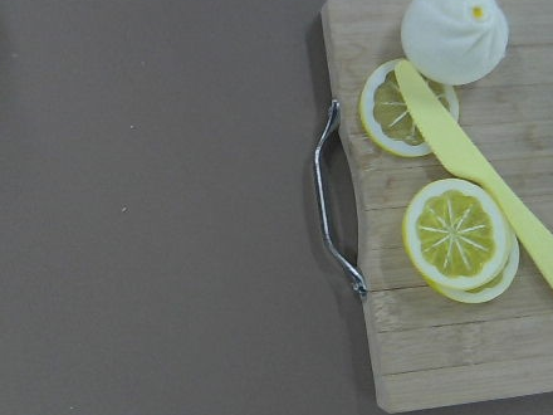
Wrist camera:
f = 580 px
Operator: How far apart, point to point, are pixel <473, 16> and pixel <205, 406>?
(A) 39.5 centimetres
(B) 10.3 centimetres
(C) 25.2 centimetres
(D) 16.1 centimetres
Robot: (C) 25.2 centimetres
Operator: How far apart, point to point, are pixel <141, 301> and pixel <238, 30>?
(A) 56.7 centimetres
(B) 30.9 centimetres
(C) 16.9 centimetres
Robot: (C) 16.9 centimetres
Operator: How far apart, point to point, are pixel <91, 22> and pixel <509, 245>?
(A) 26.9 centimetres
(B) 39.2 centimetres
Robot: (A) 26.9 centimetres
